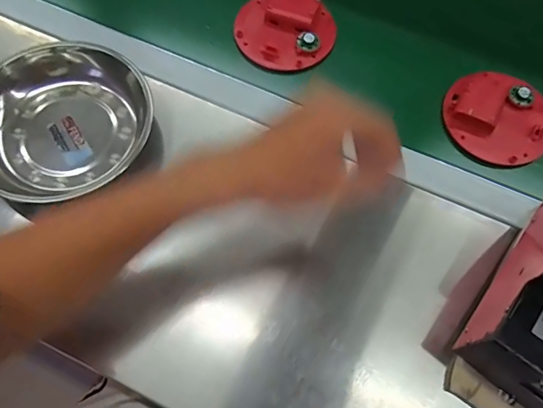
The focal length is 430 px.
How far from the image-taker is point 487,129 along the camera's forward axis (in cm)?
48.1

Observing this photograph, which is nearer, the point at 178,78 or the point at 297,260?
the point at 297,260

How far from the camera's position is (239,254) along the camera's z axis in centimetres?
50.4

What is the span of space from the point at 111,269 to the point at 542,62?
22.97 inches

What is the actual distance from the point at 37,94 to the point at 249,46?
24.7cm

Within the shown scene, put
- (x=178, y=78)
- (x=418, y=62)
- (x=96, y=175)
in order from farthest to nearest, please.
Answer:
1. (x=178, y=78)
2. (x=418, y=62)
3. (x=96, y=175)

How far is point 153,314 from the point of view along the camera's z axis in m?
0.472

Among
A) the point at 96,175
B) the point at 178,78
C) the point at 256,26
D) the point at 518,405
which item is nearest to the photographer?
the point at 518,405

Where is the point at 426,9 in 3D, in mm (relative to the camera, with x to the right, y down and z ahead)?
(226, -282, 639)

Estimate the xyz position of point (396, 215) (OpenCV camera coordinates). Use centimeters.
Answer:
(17.1, 1.6, 59.1)

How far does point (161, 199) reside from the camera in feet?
1.008

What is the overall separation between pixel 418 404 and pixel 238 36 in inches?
17.50

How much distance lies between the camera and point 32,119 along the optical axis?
1.613 feet

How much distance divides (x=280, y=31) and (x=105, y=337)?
1.321ft

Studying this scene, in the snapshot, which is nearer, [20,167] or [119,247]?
[119,247]

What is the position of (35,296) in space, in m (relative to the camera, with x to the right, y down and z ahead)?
(-0.156, 0.062, 0.286)

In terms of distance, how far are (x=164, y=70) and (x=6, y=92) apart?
522 mm

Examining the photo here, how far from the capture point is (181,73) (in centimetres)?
96.6

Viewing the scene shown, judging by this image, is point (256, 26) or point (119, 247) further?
point (256, 26)

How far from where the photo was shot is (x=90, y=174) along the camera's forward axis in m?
0.452

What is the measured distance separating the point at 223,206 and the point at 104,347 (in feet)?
0.793

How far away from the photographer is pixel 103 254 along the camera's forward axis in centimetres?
31.0

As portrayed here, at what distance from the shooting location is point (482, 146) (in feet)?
1.583
